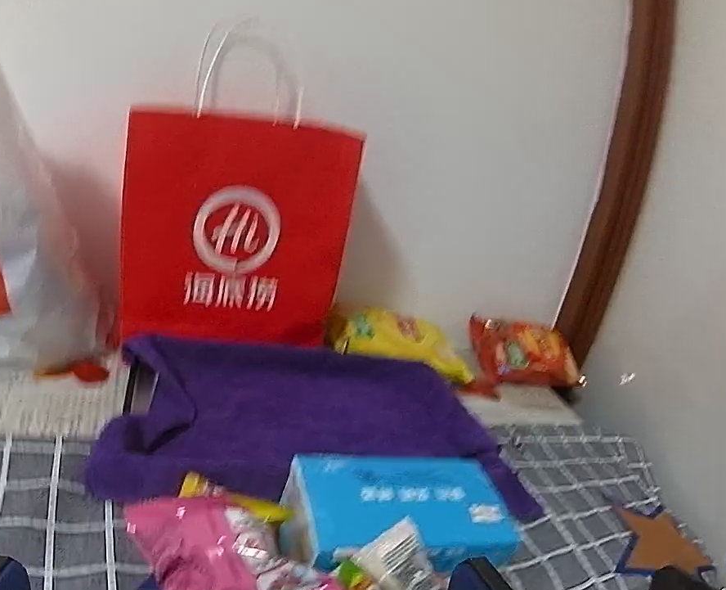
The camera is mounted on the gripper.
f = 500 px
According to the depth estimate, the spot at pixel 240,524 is 0.217 m from the camera.
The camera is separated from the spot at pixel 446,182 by 0.679 m.
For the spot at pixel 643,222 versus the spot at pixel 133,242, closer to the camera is the spot at pixel 133,242.
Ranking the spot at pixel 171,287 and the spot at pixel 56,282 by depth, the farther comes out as the spot at pixel 171,287.
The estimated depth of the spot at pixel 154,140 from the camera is 0.429 m.
